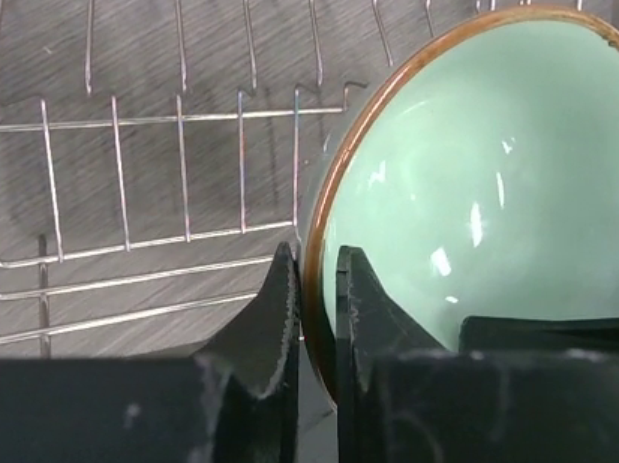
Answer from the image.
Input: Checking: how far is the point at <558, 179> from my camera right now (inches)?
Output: 7.1in
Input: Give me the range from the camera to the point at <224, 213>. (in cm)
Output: 32.8cm
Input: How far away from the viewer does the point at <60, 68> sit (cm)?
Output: 28.1cm
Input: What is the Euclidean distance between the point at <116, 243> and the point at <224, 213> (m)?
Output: 0.058m
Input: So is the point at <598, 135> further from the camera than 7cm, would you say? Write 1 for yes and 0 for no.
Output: 1
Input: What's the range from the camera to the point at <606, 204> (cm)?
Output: 17.8cm
